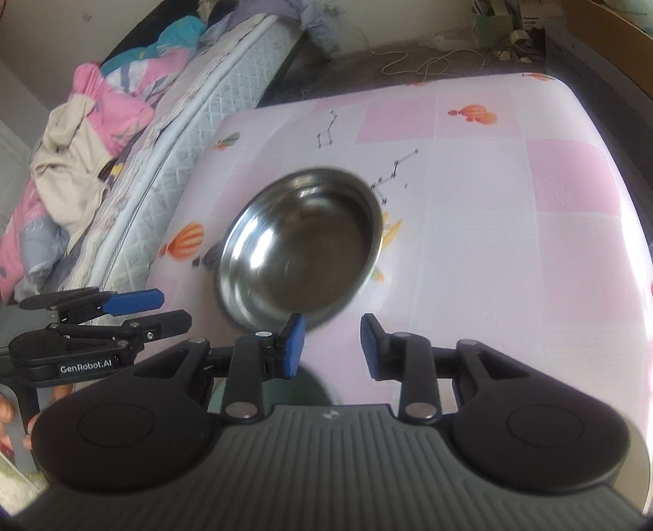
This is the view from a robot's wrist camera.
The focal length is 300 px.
- camera to point (335, 271) distance pls
- 0.275 metres
- camera to point (165, 41) distance pls
- 1.017 metres
- camera to point (201, 98) distance pls
- 0.759 metres
- camera to point (248, 321) distance pls
- 0.255 metres
- camera to point (374, 67) distance pls
- 1.283 metres
- camera to point (361, 124) distance pls
- 0.373 metres
- how far away is point (489, 141) from the camera in this shot
- 0.276 metres
- Give an estimate of the distance between point (335, 271) and point (489, 141).
- 0.210 metres
